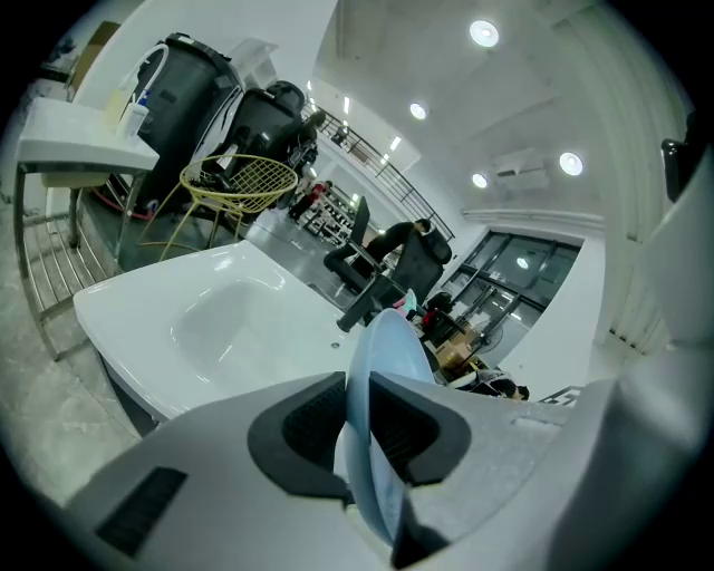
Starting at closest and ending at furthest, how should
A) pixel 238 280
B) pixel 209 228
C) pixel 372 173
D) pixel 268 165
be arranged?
pixel 238 280 < pixel 268 165 < pixel 209 228 < pixel 372 173

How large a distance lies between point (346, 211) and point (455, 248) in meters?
4.195

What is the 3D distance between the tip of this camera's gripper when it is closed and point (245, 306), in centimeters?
30.3

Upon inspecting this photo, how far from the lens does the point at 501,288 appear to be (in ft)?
12.235

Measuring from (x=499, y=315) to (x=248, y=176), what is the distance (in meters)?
5.065

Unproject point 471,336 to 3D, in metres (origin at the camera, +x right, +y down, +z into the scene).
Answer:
(2.875, 1.226, 3.634)

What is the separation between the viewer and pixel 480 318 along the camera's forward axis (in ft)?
12.366

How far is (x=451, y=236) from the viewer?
6023mm

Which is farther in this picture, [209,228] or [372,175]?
[372,175]

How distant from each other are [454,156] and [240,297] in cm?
709.2

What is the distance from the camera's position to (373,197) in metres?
5.520

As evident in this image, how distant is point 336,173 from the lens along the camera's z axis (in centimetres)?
509.2

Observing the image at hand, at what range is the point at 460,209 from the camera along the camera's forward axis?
5.694 metres

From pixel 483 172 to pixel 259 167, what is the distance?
6.439 metres

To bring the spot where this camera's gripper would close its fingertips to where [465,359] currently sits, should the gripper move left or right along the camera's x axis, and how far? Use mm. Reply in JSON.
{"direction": "right", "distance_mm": 2080}

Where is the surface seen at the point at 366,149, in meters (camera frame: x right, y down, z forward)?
(0.376, -4.830, 4.959)

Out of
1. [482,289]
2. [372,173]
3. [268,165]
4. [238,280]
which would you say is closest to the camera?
[238,280]

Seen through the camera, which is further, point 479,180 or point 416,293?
point 479,180

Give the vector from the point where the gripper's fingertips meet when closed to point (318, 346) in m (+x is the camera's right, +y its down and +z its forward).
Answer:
(-0.097, 0.088, 0.274)

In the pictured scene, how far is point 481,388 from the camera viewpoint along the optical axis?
183.9cm

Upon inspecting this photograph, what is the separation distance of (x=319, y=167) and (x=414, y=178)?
11.098ft

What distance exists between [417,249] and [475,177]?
5.819 meters

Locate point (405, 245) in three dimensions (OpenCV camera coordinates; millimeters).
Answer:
(316, -263, 1031)

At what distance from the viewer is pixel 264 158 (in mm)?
757

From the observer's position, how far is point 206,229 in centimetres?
109.8

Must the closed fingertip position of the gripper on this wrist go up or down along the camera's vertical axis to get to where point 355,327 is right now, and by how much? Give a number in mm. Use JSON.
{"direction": "down", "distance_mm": 65}

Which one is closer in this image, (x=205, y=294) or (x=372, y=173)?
(x=205, y=294)
